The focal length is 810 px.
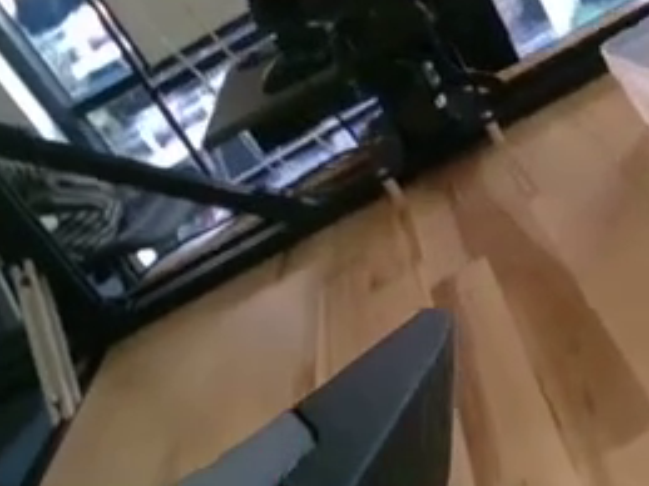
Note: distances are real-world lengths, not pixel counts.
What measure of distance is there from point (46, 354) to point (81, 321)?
6.1 centimetres

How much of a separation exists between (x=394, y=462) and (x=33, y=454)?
27.07 inches

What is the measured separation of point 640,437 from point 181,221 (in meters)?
0.642

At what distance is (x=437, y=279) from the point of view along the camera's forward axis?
562 mm

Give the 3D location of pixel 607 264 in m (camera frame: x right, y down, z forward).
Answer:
(0.164, 0.013, 0.454)

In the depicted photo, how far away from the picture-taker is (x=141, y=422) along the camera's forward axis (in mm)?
640

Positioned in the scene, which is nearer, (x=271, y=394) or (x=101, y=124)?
(x=271, y=394)

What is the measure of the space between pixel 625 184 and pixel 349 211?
31.1cm

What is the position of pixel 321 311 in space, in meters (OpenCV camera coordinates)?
(0.001, 0.051, 0.627)

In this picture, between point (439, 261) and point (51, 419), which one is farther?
point (51, 419)

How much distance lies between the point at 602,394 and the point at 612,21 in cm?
52.4

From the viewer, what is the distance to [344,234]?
0.742 m

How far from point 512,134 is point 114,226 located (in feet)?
1.306

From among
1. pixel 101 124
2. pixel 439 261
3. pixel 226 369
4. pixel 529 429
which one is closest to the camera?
pixel 529 429

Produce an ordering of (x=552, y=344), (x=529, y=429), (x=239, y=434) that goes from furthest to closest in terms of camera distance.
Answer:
(x=239, y=434), (x=552, y=344), (x=529, y=429)

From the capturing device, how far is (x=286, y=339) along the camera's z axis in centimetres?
61.8

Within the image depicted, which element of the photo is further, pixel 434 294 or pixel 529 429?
pixel 434 294

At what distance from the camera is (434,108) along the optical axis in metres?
0.743

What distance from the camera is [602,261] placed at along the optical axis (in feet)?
1.504

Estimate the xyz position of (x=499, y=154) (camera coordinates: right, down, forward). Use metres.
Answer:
(0.153, -0.077, 0.695)

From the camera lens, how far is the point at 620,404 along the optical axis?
35.4cm

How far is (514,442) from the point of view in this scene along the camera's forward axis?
0.378 m

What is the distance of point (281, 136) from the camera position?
113.7cm
